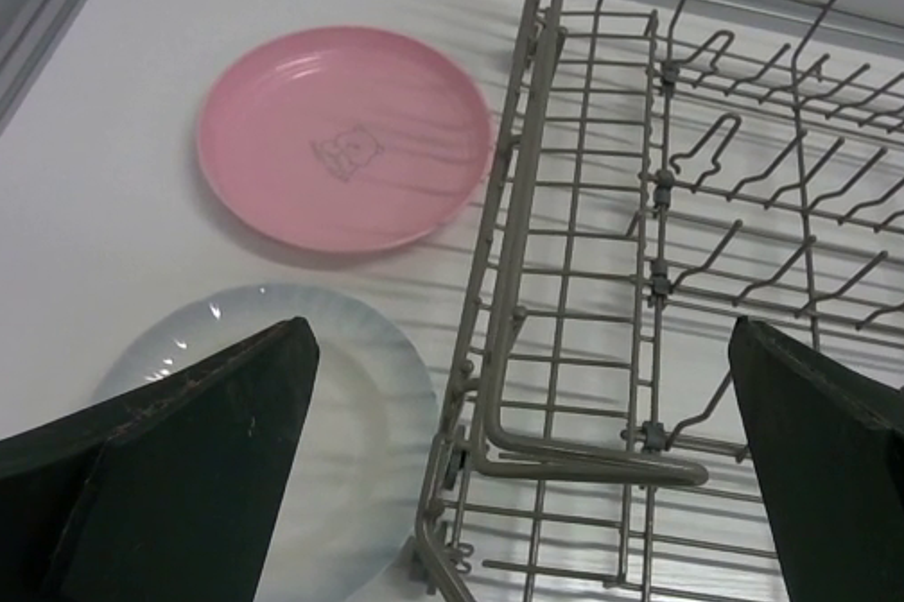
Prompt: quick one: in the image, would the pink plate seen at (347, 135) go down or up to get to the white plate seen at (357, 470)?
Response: Down.

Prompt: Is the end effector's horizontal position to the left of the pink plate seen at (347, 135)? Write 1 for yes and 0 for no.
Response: 0

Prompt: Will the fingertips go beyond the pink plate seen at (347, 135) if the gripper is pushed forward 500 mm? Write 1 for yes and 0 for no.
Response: 1

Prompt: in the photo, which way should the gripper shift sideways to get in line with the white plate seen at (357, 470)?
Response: Left.

